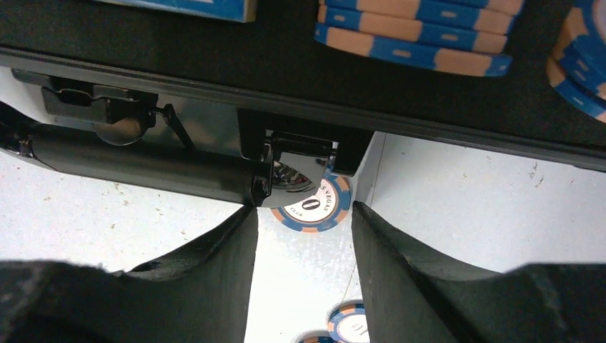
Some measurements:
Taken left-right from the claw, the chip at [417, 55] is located 1.8 centimetres right.
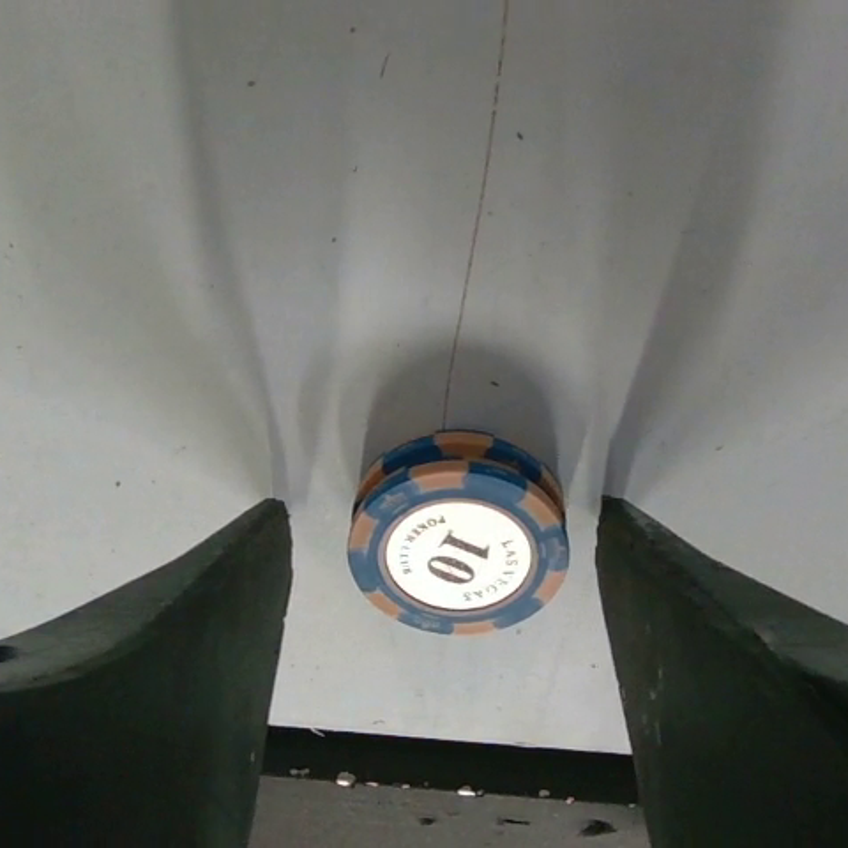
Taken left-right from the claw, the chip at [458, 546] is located 0.3 centimetres right.
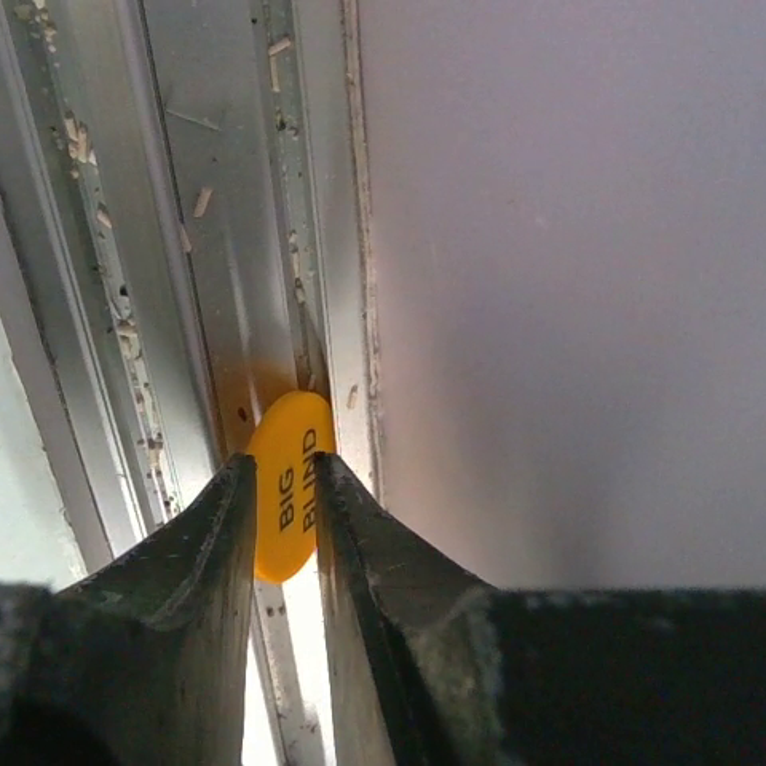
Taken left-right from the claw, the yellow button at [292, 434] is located 0.2 centimetres right.
